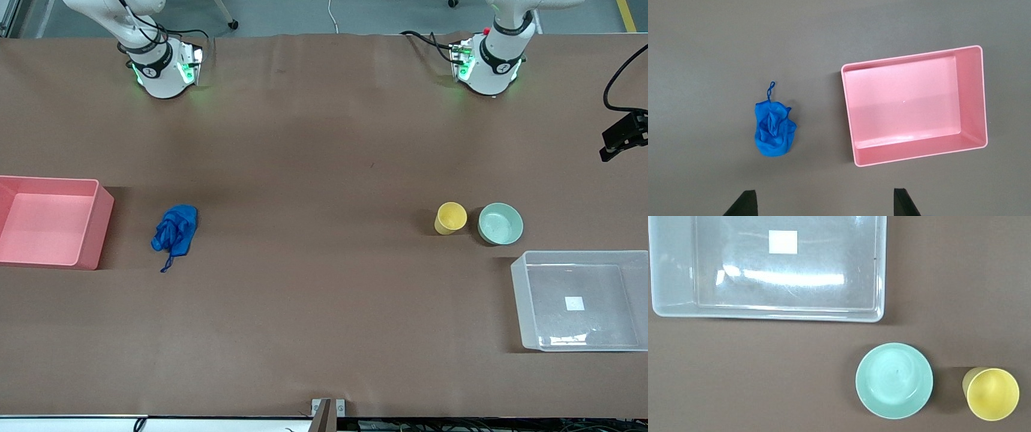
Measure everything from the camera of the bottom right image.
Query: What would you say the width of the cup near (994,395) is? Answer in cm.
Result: 8.3 centimeters
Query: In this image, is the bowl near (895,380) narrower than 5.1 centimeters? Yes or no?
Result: no
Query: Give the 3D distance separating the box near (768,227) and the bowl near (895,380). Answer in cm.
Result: 31.8 centimeters
